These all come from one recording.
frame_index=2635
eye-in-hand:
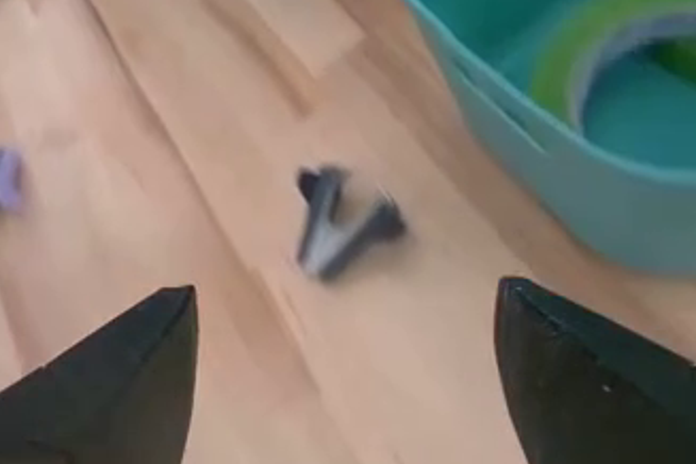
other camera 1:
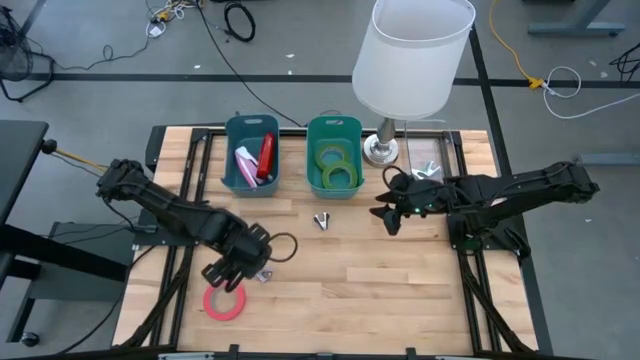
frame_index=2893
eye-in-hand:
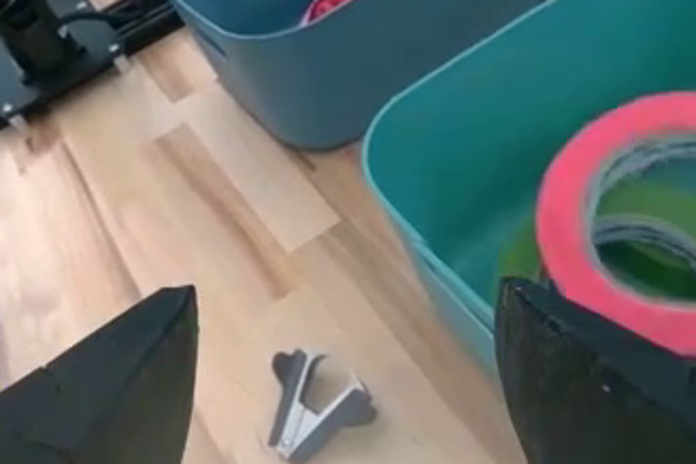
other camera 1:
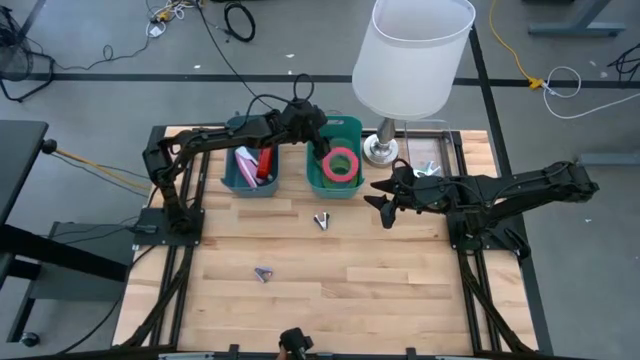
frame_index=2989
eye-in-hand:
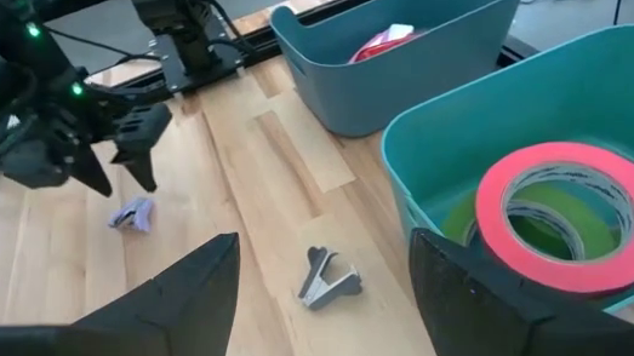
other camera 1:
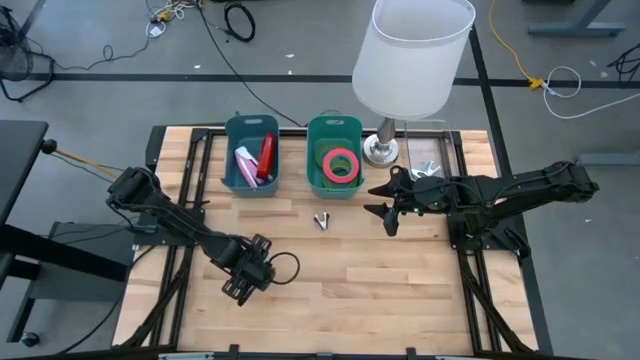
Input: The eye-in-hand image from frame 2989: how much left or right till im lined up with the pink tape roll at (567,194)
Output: Right by 21.0 cm.
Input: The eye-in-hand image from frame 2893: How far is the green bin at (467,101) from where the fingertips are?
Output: 26.6 cm.
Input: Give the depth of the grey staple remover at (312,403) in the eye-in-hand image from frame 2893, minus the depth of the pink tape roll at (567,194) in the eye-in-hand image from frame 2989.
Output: 5.8 cm.
